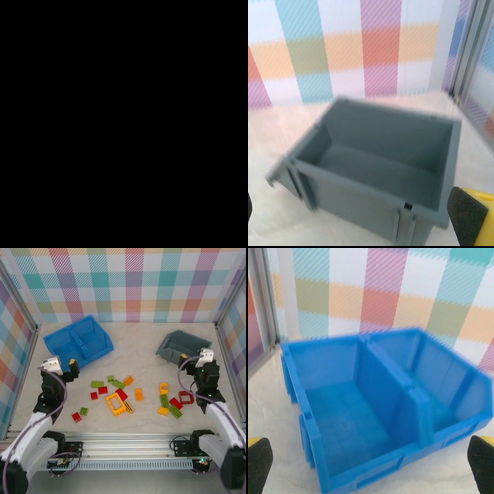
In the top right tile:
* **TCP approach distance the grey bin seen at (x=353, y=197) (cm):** 9.9
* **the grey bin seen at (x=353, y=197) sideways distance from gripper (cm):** 0.6 to the right
